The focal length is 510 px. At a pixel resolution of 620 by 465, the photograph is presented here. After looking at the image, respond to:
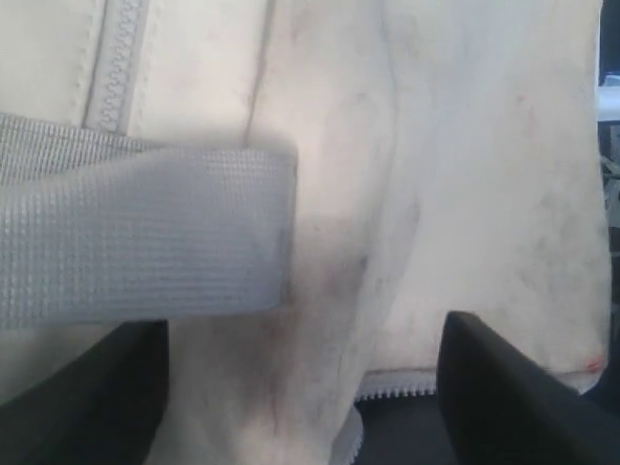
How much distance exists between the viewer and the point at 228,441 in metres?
0.128

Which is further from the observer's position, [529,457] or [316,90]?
[316,90]

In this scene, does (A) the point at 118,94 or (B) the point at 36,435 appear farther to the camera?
(A) the point at 118,94

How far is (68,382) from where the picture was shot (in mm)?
82

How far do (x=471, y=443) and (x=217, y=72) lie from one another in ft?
0.344

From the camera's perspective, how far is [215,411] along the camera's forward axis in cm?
12.8

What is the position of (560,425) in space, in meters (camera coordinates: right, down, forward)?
(0.035, 0.027, 0.076)

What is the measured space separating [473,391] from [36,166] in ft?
0.339

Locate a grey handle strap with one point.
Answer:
[127,232]

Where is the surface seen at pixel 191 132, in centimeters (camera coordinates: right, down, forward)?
(-3.0, -2.6, 13.0)

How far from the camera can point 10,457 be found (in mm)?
62

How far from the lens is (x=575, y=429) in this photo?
7.5 centimetres

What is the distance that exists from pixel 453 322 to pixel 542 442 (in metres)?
0.037

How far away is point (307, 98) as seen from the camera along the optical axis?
0.140 m

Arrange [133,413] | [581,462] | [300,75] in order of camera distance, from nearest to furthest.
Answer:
[581,462], [133,413], [300,75]

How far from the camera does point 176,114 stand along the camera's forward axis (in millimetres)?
129

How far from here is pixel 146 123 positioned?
0.126 metres

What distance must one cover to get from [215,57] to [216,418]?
0.092 metres
